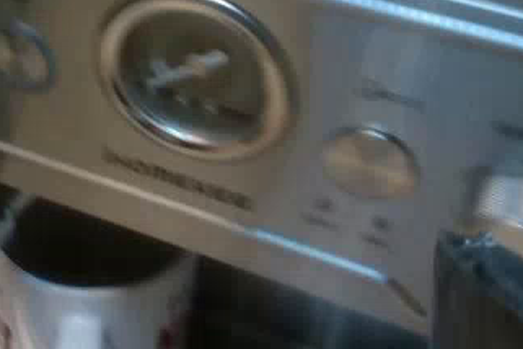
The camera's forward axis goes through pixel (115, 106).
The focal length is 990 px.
Operator: Taking the camera as the origin, where is the mug? Express it as x, y, z in cm along x right, y down, z forward.
Robot: [-0.9, 6.5, 34.2]
Operator: Tell me the x, y and z of the round button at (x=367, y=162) as seen from the camera, in cm, with x right, y down, z forward.
Robot: [5.5, 1.2, 21.7]
Operator: What is the camera-relative position of the pressure gauge, in cm, with the axes x right, y down, z forward?
Robot: [1.7, -0.8, 22.3]
